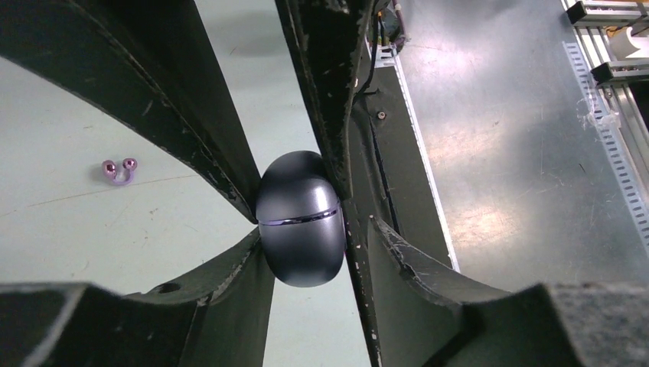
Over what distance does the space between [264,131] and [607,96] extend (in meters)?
0.58

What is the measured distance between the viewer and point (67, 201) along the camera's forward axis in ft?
0.99

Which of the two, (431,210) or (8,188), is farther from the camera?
(431,210)

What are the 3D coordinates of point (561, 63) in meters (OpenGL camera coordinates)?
(0.392, 0.202, -0.545)

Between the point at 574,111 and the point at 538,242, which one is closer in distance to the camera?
the point at 538,242

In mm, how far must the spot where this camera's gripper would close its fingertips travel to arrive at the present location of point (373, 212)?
240

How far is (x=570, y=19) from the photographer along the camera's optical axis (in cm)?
57.8

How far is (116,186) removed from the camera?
0.32 m

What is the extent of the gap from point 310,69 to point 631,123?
0.72m

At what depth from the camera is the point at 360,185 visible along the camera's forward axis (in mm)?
386

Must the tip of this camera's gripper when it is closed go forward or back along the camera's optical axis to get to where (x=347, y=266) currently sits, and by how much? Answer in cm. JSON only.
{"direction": "forward", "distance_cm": 21.2}

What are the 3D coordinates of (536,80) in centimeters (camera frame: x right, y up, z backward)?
(33.2, 16.4, -51.7)

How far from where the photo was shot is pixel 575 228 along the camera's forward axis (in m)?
0.46

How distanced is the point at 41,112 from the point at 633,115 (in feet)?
2.76

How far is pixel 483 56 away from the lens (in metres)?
0.49

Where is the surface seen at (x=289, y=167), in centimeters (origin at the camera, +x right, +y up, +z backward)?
(-1.2, 0.6, -10.8)

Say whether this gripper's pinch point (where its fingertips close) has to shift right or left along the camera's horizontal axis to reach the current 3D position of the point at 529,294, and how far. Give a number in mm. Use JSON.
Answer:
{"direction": "right", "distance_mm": 24}

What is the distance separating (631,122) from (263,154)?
2.043ft

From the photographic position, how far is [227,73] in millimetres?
377

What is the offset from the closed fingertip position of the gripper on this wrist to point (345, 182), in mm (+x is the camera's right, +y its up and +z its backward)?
(8, 20, 40)

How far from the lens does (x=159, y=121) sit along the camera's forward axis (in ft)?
0.24

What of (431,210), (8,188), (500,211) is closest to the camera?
(8,188)

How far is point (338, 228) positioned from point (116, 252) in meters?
0.28

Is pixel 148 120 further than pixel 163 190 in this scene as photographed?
No

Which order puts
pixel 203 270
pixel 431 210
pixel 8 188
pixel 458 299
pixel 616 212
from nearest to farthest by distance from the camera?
pixel 458 299 < pixel 203 270 < pixel 8 188 < pixel 431 210 < pixel 616 212

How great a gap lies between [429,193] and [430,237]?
0.05 metres

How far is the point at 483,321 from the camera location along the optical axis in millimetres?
45
